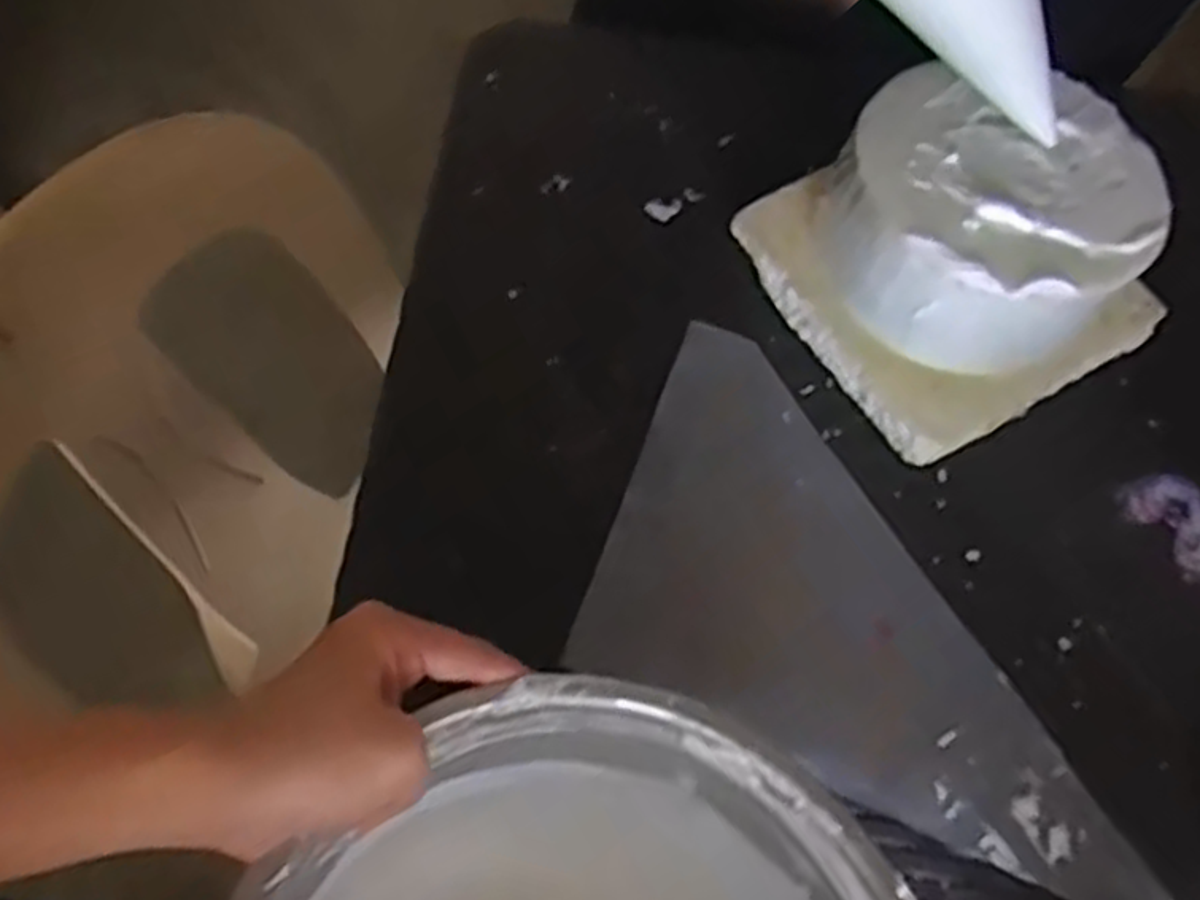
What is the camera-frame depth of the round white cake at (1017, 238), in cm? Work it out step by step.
Edges: (823, 218), (1171, 218)
True size across the view ≈ 17.6 cm
Size in the image = 1171 − 823 = 348 px
Focal length ≈ 1040 px
Depth = focal length × true size / size in the image = 1040 × 17.6 / 348 = 52.6 cm
